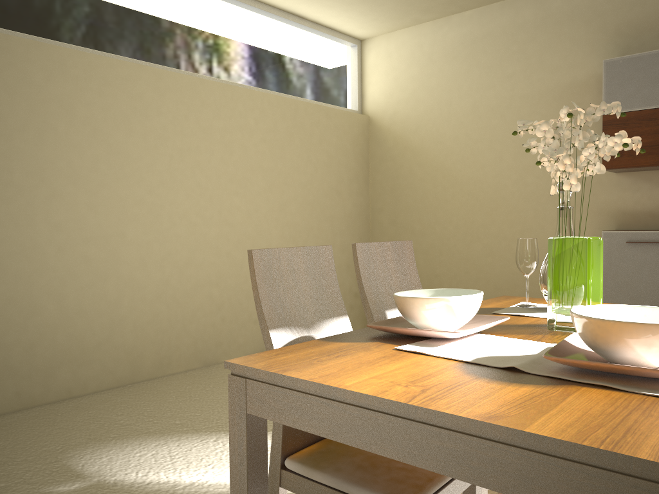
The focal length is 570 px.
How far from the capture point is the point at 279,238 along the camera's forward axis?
4.96 meters

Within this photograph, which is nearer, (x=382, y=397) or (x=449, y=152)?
(x=382, y=397)

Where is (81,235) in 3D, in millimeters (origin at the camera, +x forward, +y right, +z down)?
(3645, -1584, -76)

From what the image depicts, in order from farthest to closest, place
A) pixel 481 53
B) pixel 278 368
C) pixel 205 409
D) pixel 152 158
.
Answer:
pixel 481 53 → pixel 152 158 → pixel 205 409 → pixel 278 368

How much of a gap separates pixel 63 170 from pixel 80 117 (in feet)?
1.20

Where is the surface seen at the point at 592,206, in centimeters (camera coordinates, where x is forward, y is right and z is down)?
(450, 207, -32)

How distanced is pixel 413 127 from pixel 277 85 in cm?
139

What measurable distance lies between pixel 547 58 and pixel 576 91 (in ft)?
1.25

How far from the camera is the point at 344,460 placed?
1.45 metres

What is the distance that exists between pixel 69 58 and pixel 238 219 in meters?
1.68

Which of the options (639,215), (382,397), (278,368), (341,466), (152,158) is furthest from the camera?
(639,215)

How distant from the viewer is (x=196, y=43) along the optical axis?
4417 mm

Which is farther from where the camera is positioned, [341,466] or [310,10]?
[310,10]

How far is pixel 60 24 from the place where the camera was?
3.64 metres

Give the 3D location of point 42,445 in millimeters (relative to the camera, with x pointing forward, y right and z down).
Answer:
(2842, -1431, 989)

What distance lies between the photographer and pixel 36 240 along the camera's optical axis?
344 centimetres

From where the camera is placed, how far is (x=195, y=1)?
441cm

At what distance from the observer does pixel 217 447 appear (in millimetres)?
2791

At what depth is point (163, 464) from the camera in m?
2.59

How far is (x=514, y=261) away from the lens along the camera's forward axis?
4.93m

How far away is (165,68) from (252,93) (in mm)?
768

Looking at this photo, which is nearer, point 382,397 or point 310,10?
point 382,397

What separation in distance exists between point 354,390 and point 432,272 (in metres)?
4.57
